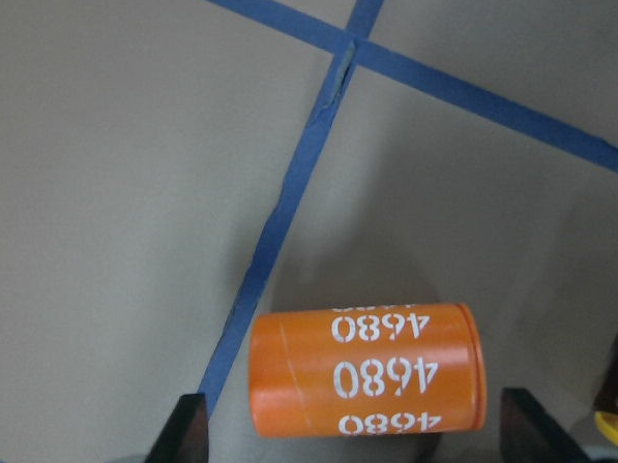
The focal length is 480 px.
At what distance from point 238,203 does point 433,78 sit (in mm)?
93

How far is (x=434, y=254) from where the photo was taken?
0.20 meters

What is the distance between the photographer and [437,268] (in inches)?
7.86

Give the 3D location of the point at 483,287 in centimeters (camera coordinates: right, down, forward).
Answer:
(7.3, 2.3, 19.9)

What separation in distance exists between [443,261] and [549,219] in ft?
0.15

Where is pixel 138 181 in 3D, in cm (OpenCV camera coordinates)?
(-7.2, -2.1, 20.4)

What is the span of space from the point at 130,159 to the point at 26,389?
11.8 centimetres

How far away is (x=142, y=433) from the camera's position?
220 mm

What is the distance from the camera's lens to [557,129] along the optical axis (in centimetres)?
18.8

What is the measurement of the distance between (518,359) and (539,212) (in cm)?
6.3

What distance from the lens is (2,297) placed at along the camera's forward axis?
0.709 ft

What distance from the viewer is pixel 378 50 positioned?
0.621 ft

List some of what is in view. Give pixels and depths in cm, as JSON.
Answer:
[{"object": "orange cylinder", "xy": [365, 372], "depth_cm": 16.3}]

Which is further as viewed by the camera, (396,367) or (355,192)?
(355,192)

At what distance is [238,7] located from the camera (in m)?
0.19

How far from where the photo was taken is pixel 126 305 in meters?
0.21

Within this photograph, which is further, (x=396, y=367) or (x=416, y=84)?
(x=416, y=84)

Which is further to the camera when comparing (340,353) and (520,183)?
(520,183)
